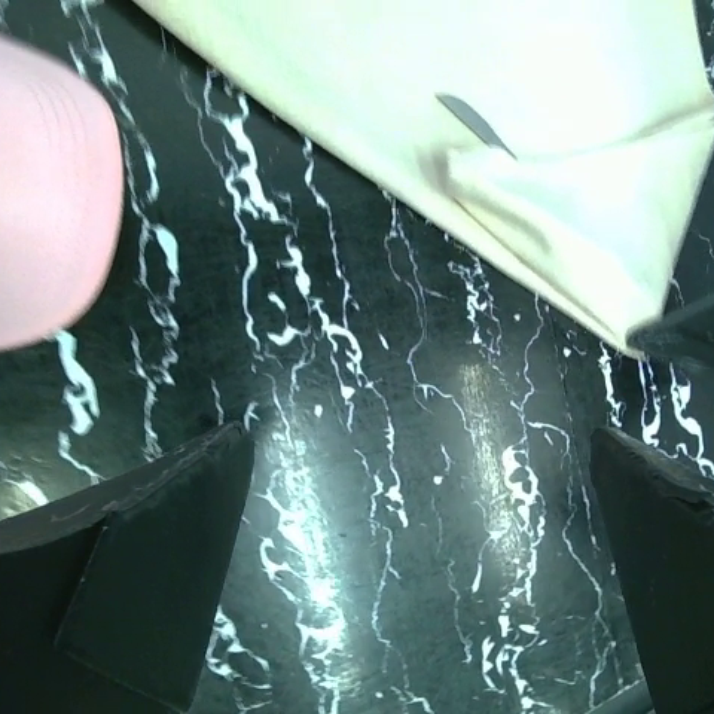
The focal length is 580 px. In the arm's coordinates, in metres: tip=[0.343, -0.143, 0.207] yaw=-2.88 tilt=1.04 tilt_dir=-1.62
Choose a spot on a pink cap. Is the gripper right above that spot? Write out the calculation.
Pink cap: at (37, 156)
Spot straight below the gripper: (265, 425)
Error right in the image ≈ -0.111 m
Error up in the image ≈ 0.118 m
Image right, in the arm's axes = (cos(yaw), sin(yaw)) = (cos(-2.88), sin(-2.88)) = (-0.966, -0.259)
Image up, in the arm's axes = (-sin(yaw), cos(yaw)) = (0.259, -0.966)
Move = error right · image right + error up · image up = -0.111 · (-0.966, -0.259) + 0.118 · (0.259, -0.966) = (0.138, -0.085) m
New position = tip + move = (0.343, -0.143) + (0.138, -0.085) = (0.481, -0.228) m
Length of the move = √(0.138² + (-0.085)²) = 0.162 m
Lined up (within 0.02 m)? 0.162 ≥ 0.02, so no
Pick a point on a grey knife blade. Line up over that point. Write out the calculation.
Grey knife blade: at (461, 110)
Spot straight below the gripper: (265, 425)
Error right in the image ≈ 0.122 m
Error up in the image ≈ 0.215 m
Image right, in the arm's axes = (cos(yaw), sin(yaw)) = (cos(-2.88), sin(-2.88)) = (-0.966, -0.259)
Image up, in the arm's axes = (-sin(yaw), cos(yaw)) = (0.259, -0.966)
Move = error right · image right + error up · image up = 0.122 · (-0.966, -0.259) + 0.215 · (0.259, -0.966) = (-0.062, -0.239) m
New position = tip + move = (0.343, -0.143) + (-0.062, -0.239) = (0.281, -0.382) m
Length of the move = √((-0.062)² + (-0.239)²) = 0.247 m
Lined up already (within 0.02 m)? 0.247 ≥ 0.02, so no
